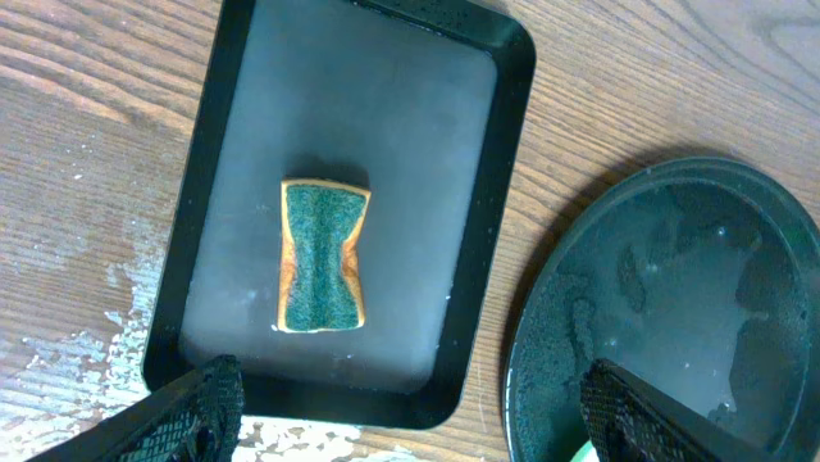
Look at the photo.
Physically, the sponge is about 0.090 m in length.
In this image, the depth of the sponge is roughly 0.248 m.
A gripper closing on the sponge needs an opening of about 0.045 m.
